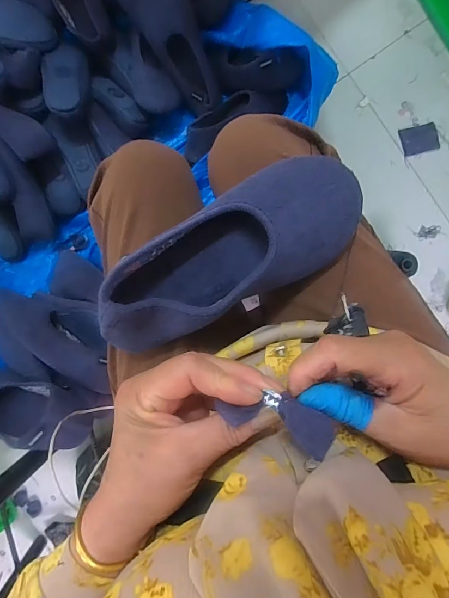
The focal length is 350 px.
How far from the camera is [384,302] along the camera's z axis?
0.329 meters

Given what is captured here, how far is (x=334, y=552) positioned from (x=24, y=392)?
0.560 m

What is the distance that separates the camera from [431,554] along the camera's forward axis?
0.152 m

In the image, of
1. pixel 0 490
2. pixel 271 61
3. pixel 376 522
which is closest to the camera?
pixel 376 522

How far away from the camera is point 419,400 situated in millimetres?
197

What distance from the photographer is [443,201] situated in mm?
798

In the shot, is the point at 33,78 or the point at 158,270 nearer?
the point at 158,270

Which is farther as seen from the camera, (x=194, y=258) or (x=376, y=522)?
(x=194, y=258)

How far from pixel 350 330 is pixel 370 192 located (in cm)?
70.1

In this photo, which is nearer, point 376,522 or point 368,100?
point 376,522

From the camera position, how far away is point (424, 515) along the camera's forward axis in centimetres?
16.7

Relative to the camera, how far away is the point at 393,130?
793 mm

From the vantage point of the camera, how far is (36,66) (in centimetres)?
67.1

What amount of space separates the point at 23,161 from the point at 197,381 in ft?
2.330

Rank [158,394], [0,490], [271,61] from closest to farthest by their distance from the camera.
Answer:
[158,394] → [0,490] → [271,61]

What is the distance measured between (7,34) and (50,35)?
7.8cm

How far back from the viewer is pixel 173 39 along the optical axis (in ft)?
2.232

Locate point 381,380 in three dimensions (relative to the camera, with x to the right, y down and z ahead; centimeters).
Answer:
(8.6, 4.4, 19.7)

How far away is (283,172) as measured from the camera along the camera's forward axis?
0.975 ft

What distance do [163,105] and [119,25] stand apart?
0.675ft

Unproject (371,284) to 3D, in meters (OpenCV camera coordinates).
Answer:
(0.137, -0.014, 0.330)

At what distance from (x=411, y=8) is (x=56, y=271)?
967 millimetres

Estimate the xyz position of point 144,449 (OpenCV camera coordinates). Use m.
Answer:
(-0.046, 0.086, 0.204)
